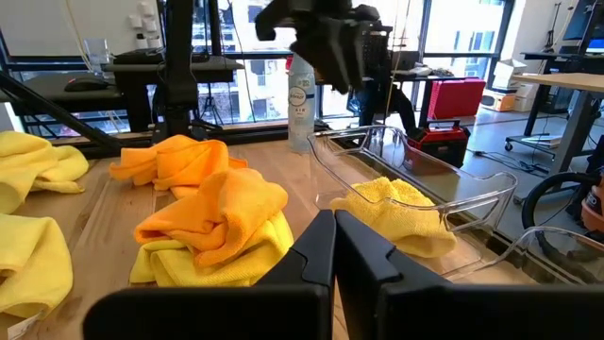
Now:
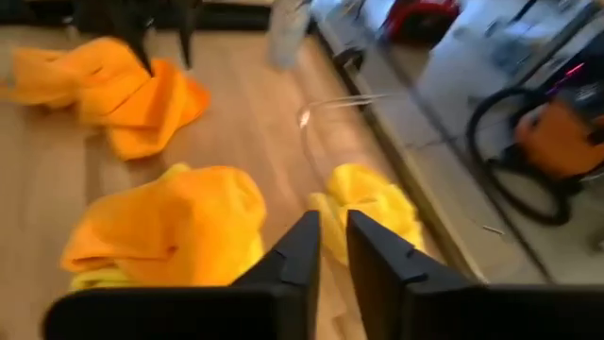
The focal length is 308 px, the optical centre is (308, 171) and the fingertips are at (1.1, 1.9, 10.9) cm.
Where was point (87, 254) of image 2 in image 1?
[151, 227]
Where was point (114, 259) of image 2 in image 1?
[170, 233]
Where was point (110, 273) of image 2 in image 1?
[166, 243]
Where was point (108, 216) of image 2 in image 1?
[168, 210]
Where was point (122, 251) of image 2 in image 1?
[176, 226]
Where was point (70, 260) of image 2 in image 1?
[140, 231]
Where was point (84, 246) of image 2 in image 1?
[150, 222]
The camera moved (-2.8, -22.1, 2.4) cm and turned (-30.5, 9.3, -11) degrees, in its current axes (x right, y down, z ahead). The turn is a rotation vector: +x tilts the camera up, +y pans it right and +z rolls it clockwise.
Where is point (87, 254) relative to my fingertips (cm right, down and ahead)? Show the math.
In image 1: (151, 227)
Lens distortion: small
With the camera's turn undone = (151, 227) rotated by (30.5, -9.3, 11) degrees = (73, 11)
Shift in y = 11 - 254 = -243 px
Pixels from centre = 11 - 171 = -160 px
Depth = (focal length × move down - pixels from centre × move ahead) / shift = (308 × (-22.1) - (-160) × 2.4) / (-243) = (-6806.8 - (-384)) / (-243) = -6422.8 / (-243) = 26.4 cm
Right of the camera ≈ -19.2 cm
Down from the camera ≈ 7.3 cm
Offset = (right, down, depth) - fingertips = (-19.2, 7.3, 26.4) - (1.1, 1.9, 10.9) = (-20.3, 5.4, 15.5) cm
Would the fingertips close on that exact spot? no
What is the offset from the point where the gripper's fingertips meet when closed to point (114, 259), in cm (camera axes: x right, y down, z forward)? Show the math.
In image 1: (170, 233)
Lens distortion: small
With the camera's turn undone = (170, 233) rotated by (30.5, -9.3, 11) degrees = (99, 24)
Shift in y = 24 - 259 = -235 px
Pixels from centre = 24 - 171 = -147 px
Depth = (focal length × move down - pixels from centre × move ahead) / shift = (308 × (-22.1) - (-147) × 2.4) / (-235) = (-6806.8 - (-352.8)) / (-235) = -6454 / (-235) = 27.5 cm
Right of the camera ≈ -17.5 cm
Down from the camera ≈ 7.9 cm
Offset = (right, down, depth) - fingertips = (-17.5, 7.9, 27.5) - (1.1, 1.9, 10.9) = (-18.6, 6.0, 16.6) cm
Would the fingertips close on that exact spot? no
